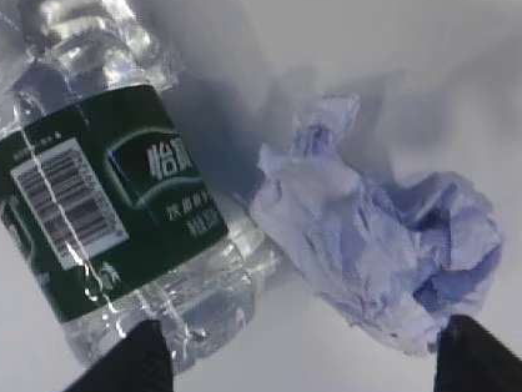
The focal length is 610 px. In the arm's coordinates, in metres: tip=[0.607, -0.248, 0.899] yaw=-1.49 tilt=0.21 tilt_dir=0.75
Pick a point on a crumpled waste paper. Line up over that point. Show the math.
Crumpled waste paper: pixel (384, 244)
Going straight down, the gripper lands at: (316, 262)
Error right in the picture ≈ 0.017 m
Error up in the picture ≈ 0.005 m
Picture right, in the arm's axes = (cos(yaw), sin(yaw)) = (cos(-1.49), sin(-1.49)) = (0.081, -0.997)
Picture up, in the arm's axes = (-sin(yaw), cos(yaw)) = (0.997, 0.081)
Move = error right × picture right + error up × picture up = 0.017 × (0.081, -0.997) + 0.005 × (0.997, 0.081) = (0.006, -0.017) m
Goal = tip + move = (0.607, -0.248) + (0.006, -0.017) = (0.613, -0.265) m
Distance to move = √(0.006² + (-0.017)²) = 0.018 m
Already lined up (within 0.02 m)? 0.018 < 0.02, so yes
